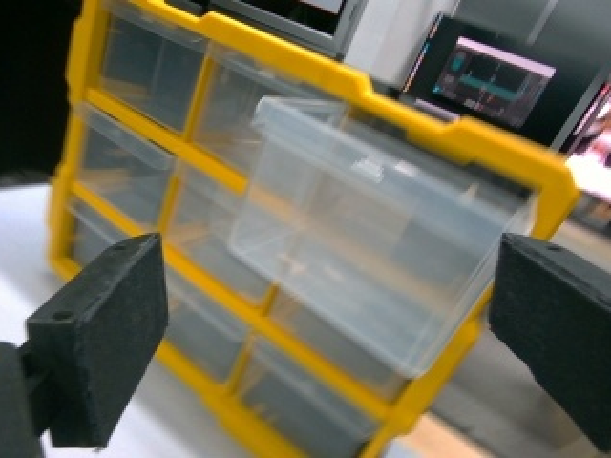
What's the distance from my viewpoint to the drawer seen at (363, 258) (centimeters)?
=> 18.1 centimeters, roughly.
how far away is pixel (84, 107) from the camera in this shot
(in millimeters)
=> 369 millimeters or so.
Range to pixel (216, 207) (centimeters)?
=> Around 33.8 centimeters.
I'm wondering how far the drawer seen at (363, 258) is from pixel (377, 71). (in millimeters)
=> Best guess: 1440 millimeters.
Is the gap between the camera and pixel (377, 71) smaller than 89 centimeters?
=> no
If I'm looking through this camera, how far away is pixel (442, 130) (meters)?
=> Close to 0.237 meters.
